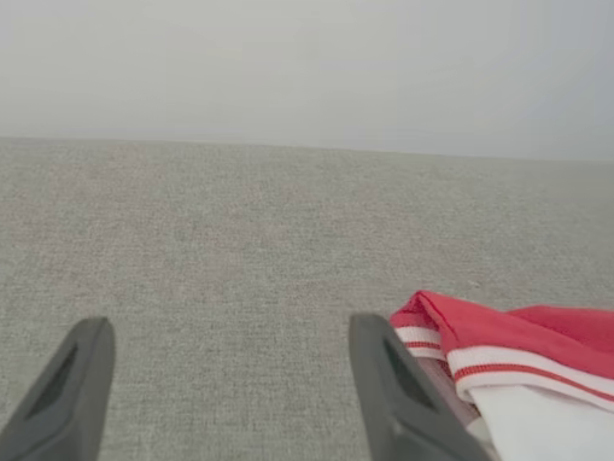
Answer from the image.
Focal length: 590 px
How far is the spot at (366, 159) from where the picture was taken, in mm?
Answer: Approximately 397 millimetres.
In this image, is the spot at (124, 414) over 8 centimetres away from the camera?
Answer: Yes.
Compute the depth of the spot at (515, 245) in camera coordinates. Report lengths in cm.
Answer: Approximately 31.6 centimetres.
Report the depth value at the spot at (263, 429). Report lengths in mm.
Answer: Approximately 205 millimetres.
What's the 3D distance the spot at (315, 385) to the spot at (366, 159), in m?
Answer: Approximately 0.205 metres.
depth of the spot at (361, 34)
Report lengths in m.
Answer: Approximately 0.564 metres.
